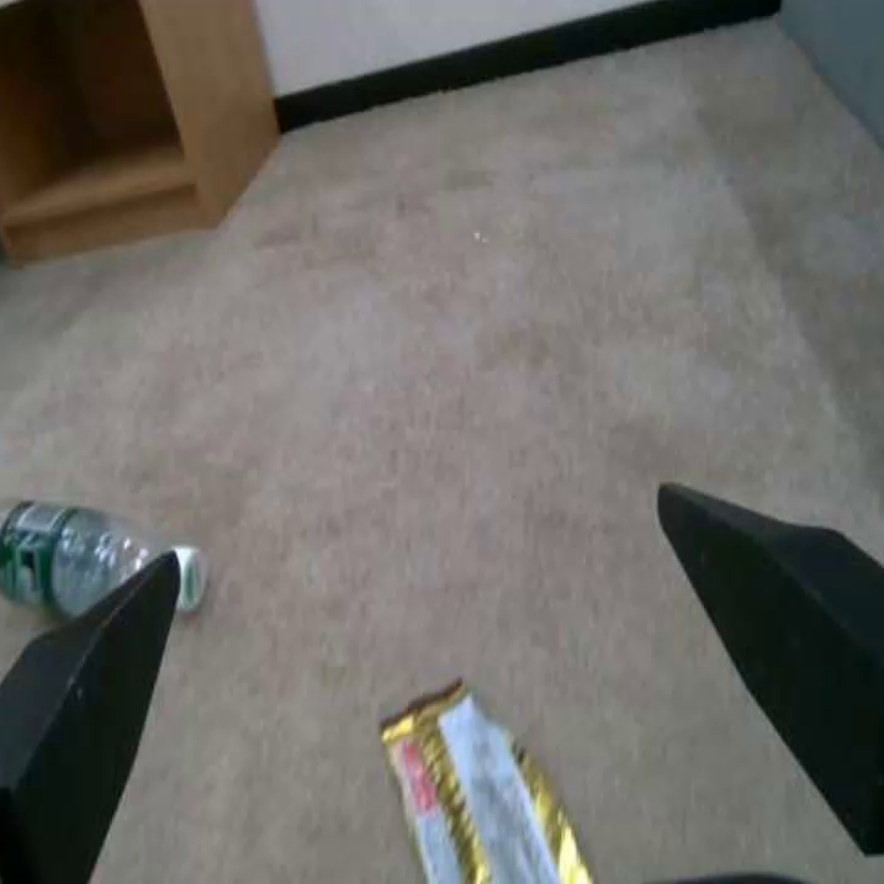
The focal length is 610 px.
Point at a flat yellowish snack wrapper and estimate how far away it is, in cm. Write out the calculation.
Position in the image: (483, 798)
Edges: (408, 825), (542, 775)
Apparent size = √((542 − 408)² + (825 − 775)²) = 143 px
Physical size ≈ 6.7 cm
Depth = focal length × physical size ÷ apparent size = 610 × 6.7 ÷ 143 = 28.6 cm
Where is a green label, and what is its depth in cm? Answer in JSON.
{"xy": [21, 554], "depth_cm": 40.9}
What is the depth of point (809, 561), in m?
0.09
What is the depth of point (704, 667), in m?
0.31
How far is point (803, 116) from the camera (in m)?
0.66
